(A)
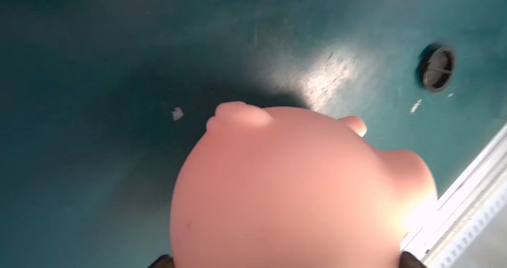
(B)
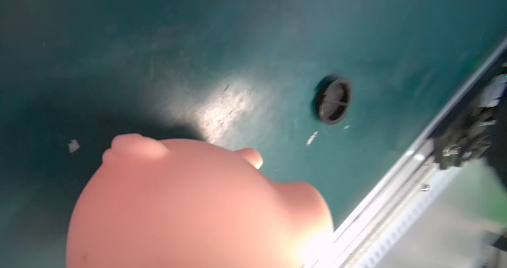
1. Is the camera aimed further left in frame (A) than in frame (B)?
Yes
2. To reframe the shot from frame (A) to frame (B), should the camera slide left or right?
Right
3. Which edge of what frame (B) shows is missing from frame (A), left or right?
Right
